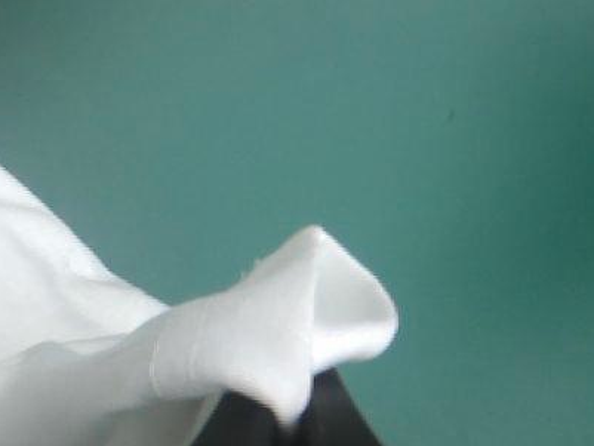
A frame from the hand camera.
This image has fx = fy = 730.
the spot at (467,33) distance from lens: 13.3 in
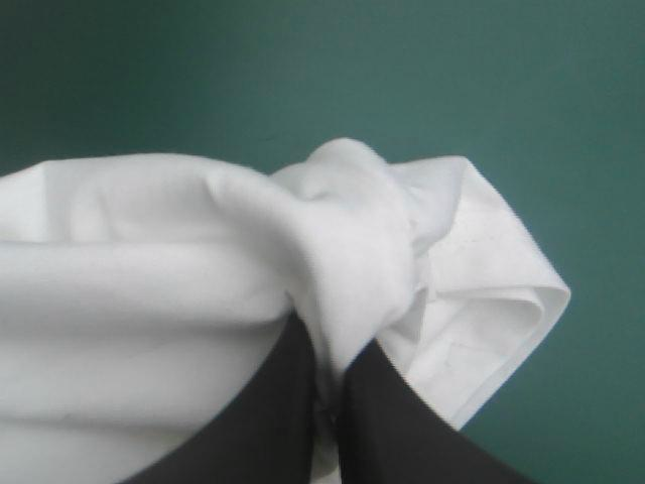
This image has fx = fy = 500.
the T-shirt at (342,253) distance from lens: 4.4 in
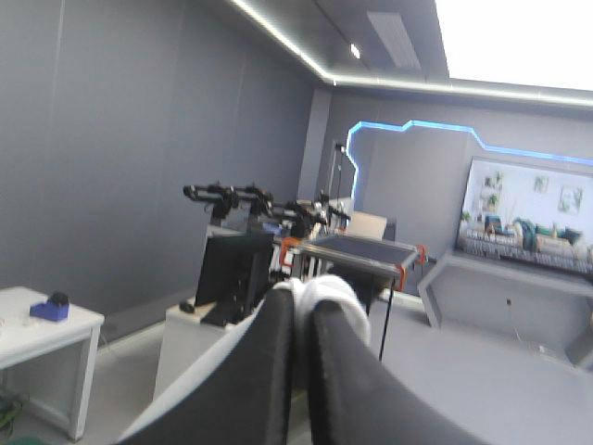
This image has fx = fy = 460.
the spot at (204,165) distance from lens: 149.0 in
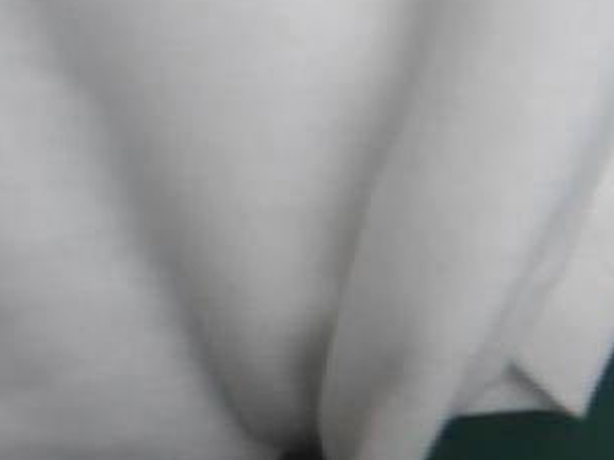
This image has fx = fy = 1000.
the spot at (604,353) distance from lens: 4.6 in
